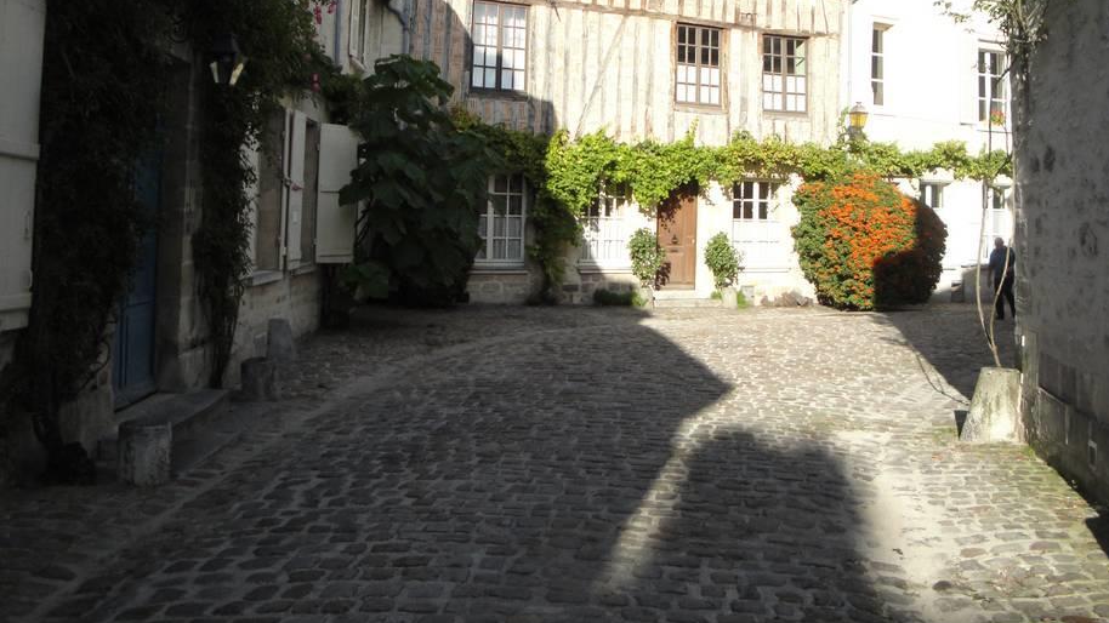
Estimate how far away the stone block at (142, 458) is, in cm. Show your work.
Opposite edges: (143, 421), (143, 486)
Physical span ~ 33.4 cm
Span in pixels = 486 - 421 = 65 px
Focal length ~ 1000 px
Depth = focal length * physical span / span in pixels = 1000 * 33.4 / 65 = 513.8 cm
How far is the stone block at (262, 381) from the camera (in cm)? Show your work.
Opposite edges: (259, 356), (259, 401)
Physical span ~ 33.9 cm
Span in pixels = 401 - 356 = 45 px
Depth = focal length * physical span / span in pixels = 1000 * 33.9 / 45 = 753.3 cm
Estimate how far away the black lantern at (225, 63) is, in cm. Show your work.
Opposite edges: (230, 33), (230, 87)
Physical span ~ 37.0 cm
Span in pixels = 87 - 33 = 54 px
Depth = focal length * physical span / span in pixels = 1000 * 37.0 / 54 = 685.2 cm
